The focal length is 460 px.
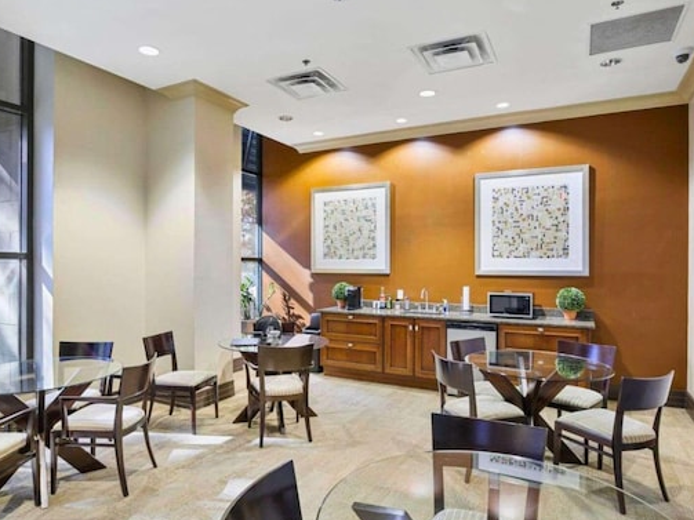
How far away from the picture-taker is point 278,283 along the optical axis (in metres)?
6.88

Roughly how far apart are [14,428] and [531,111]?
5610mm

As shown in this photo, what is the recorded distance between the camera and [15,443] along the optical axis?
2535 millimetres

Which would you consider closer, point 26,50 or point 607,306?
point 26,50

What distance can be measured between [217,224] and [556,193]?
372cm

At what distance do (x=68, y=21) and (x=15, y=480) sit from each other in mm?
3166

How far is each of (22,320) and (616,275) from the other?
584cm

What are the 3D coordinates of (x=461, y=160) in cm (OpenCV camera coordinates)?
(141, -122, 565)

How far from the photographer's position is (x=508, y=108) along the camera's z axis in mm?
5048

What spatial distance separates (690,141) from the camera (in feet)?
15.0

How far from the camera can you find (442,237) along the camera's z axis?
5752 mm

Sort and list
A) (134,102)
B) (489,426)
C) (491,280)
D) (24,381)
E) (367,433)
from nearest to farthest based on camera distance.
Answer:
1. (489,426)
2. (24,381)
3. (367,433)
4. (134,102)
5. (491,280)

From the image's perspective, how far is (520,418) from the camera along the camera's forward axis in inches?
125

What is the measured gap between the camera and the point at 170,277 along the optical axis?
4.57m

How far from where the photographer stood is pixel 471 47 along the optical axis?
3629 mm

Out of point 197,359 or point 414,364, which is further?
point 414,364

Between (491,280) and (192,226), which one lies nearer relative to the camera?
(192,226)

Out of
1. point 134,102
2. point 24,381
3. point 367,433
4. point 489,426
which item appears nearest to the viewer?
point 489,426

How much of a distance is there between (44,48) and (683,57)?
5499 millimetres

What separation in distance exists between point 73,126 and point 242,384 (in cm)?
324

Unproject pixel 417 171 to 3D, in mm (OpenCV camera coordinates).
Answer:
(905, -1140, 5909)

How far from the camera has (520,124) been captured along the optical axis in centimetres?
534

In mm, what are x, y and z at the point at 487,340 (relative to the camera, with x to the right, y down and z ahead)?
(1502, 856, 4916)
